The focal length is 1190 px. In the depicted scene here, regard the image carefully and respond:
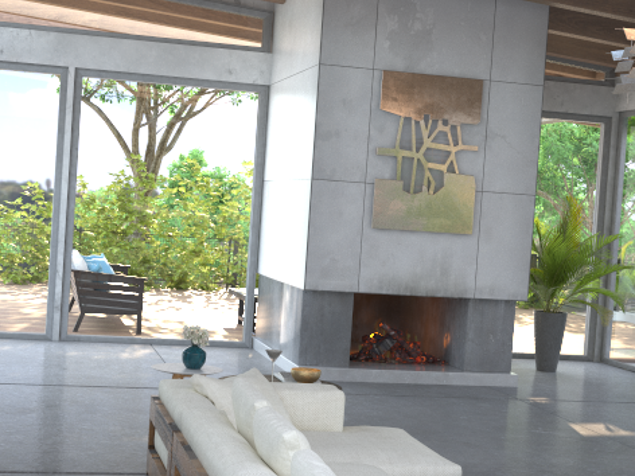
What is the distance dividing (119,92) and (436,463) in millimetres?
7085

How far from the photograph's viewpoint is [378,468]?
5400 mm

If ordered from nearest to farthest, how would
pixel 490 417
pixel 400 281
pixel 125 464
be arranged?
pixel 125 464 → pixel 490 417 → pixel 400 281

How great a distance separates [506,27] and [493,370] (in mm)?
3037

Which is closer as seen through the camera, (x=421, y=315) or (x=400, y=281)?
(x=400, y=281)

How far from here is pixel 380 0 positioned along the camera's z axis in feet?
33.4

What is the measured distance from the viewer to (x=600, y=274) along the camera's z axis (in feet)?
38.9

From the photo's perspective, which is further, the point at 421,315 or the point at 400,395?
the point at 421,315

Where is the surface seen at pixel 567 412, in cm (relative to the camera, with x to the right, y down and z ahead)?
(196, 137, 936)

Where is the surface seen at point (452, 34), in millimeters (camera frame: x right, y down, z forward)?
(1168, -1761, 10341)

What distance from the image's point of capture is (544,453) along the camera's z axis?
24.9 feet

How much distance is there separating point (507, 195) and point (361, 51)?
182 centimetres

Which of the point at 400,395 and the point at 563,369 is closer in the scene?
the point at 400,395

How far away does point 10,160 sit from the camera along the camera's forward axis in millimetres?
11582

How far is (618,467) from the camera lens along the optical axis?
7.31m

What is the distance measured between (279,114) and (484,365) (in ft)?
10.2

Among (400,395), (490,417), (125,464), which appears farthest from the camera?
(400,395)

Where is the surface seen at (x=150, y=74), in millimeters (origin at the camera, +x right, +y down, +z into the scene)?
(-1658, -1617, 11830)

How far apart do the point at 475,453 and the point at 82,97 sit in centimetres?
605

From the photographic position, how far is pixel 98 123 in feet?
38.6

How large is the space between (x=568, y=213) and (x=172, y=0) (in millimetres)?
4788

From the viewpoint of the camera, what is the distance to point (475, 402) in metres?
9.52

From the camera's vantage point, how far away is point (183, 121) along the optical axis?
39.2ft
